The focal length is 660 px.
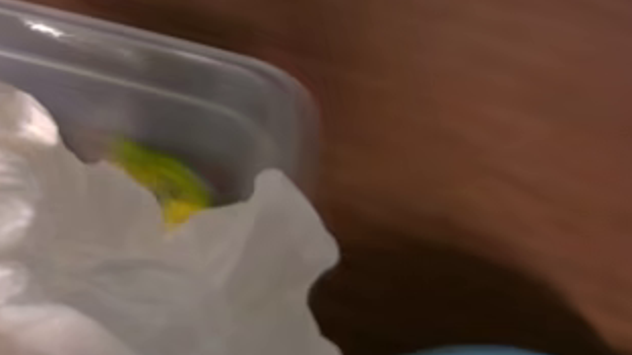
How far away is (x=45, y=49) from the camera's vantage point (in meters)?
0.226

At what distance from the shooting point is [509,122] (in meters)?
0.340

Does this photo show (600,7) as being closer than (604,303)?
No

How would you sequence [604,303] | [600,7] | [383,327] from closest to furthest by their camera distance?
[383,327]
[604,303]
[600,7]

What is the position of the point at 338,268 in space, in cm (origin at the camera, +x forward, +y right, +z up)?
(30.5, 0.9, -4.2)

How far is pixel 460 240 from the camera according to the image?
12.61 inches

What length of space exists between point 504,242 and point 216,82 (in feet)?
0.557

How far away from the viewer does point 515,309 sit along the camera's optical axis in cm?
31.8

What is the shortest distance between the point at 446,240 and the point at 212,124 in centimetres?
12.9

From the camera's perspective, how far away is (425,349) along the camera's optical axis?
12.00 inches

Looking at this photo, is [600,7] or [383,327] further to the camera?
[600,7]

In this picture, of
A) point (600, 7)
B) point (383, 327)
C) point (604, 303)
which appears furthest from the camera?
point (600, 7)

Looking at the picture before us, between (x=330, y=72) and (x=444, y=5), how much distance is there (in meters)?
0.068

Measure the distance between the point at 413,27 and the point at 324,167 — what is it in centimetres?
8.4

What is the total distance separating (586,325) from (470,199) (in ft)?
0.254

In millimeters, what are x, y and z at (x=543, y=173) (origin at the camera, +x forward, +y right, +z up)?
(337, 105, 1)

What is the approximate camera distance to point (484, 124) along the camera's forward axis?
0.337m

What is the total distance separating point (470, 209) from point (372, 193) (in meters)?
0.046

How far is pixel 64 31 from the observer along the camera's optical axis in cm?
21.6

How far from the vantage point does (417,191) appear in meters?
0.322

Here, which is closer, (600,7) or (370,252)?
(370,252)

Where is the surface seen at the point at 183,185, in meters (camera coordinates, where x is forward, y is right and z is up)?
(0.262, -0.053, -0.003)

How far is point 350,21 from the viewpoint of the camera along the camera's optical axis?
0.336 metres
